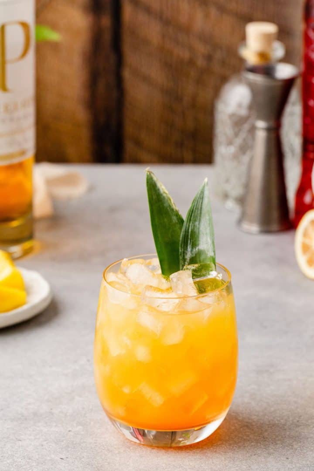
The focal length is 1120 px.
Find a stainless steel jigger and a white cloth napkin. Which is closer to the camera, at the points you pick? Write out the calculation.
Stainless steel jigger: pixel (267, 150), depth ≈ 95.0 cm
White cloth napkin: pixel (55, 186), depth ≈ 105.6 cm
Compare the depths: 95.0 < 105.6
Closer to the camera: stainless steel jigger
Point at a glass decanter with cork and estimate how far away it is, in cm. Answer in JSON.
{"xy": [244, 121], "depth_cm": 102.2}
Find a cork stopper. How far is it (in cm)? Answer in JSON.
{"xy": [260, 42], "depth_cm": 93.7}
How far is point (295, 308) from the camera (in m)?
0.83
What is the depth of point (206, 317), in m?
0.66
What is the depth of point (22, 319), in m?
0.80
